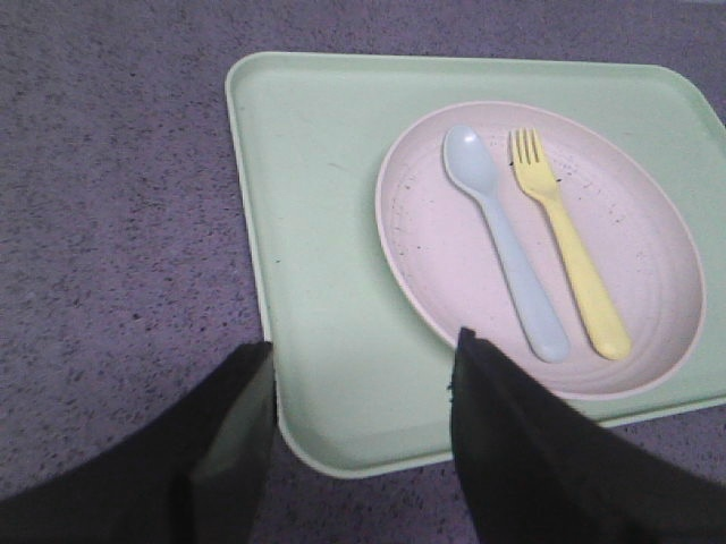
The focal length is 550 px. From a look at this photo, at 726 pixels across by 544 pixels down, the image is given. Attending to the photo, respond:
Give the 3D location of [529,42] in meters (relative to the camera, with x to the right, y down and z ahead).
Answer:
(0.138, -0.170, 0.467)

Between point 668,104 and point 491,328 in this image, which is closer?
point 491,328

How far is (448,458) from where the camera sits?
0.258 m

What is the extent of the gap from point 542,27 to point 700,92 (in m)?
0.148

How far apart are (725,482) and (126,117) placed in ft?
1.272

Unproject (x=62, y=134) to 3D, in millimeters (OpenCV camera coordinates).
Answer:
(-168, -63, 313)

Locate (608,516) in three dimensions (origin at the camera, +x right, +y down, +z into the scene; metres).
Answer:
(0.027, 0.030, 0.062)

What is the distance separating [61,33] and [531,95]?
0.326m

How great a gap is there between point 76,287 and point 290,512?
0.478ft

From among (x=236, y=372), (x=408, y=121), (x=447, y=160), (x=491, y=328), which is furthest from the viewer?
(x=408, y=121)

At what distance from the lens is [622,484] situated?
67 millimetres

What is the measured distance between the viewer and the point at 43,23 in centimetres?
35.2

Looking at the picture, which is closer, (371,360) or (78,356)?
(78,356)

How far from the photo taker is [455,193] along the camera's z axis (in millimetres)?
352

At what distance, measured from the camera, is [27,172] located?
296 mm

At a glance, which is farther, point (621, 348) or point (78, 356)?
point (621, 348)

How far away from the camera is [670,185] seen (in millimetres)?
409

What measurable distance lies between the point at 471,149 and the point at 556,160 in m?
0.066

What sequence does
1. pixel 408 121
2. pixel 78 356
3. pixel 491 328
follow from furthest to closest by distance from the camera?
pixel 408 121
pixel 491 328
pixel 78 356

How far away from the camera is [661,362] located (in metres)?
0.298

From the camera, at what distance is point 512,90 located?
16.65 inches

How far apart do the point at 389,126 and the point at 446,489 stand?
0.740ft

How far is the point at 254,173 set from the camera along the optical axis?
1.072 ft
